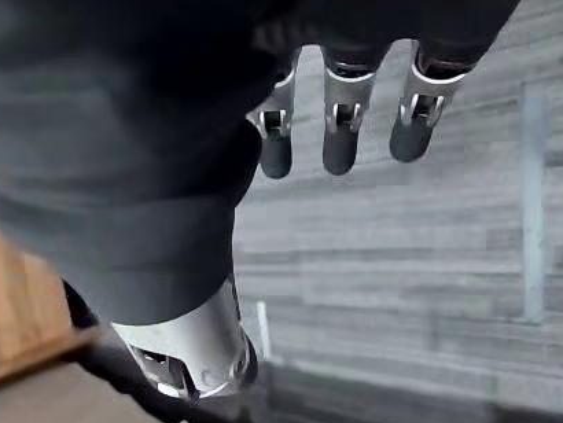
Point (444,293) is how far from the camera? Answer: From where the picture was taken, point (444,293) is about 623 mm away.
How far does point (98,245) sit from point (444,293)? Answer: Straight-line distance, point (444,293) to point (98,245): 632 mm.
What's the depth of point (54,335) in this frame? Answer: In camera coordinates, point (54,335) has a depth of 1112 mm.
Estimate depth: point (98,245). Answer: Relative to the camera, point (98,245) sits at a depth of 69 mm.
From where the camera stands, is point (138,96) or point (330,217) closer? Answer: Of point (138,96) and point (330,217), nearest the camera position is point (138,96).
